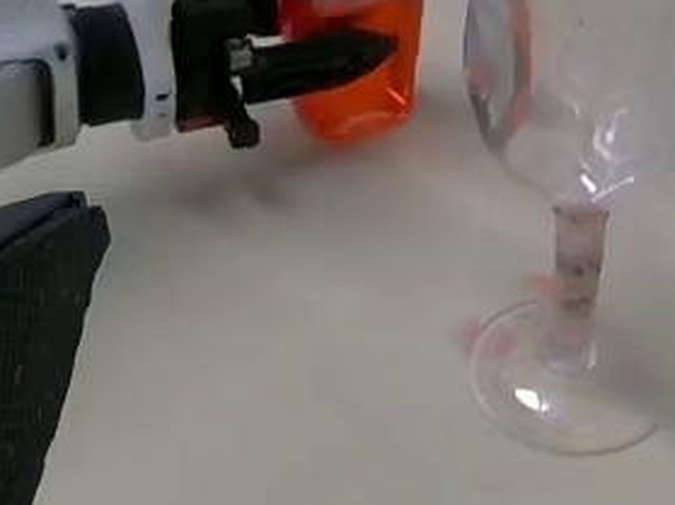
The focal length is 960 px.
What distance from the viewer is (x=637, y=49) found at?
22.9cm

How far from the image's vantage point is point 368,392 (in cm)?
33.2

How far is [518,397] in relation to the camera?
0.327 metres

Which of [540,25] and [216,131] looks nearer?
[540,25]

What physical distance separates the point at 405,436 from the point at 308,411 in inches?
1.32

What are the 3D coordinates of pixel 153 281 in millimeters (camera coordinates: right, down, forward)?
(-73, 11, 382)

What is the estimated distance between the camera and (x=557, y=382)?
1.083 ft

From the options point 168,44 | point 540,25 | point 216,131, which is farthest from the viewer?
point 216,131

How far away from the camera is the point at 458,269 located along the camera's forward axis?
37.4cm

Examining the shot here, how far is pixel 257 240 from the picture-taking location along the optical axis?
1.295 ft

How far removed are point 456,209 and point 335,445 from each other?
0.125 meters

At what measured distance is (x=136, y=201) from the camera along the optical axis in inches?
16.54

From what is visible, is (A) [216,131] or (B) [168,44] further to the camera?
(A) [216,131]

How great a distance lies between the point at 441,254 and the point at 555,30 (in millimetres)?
160

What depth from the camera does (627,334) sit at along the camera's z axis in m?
0.343

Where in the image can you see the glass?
(598, 10)

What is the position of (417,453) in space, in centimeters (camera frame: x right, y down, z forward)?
(2.6, 6.3, 31.4)

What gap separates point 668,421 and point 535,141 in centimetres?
11.8
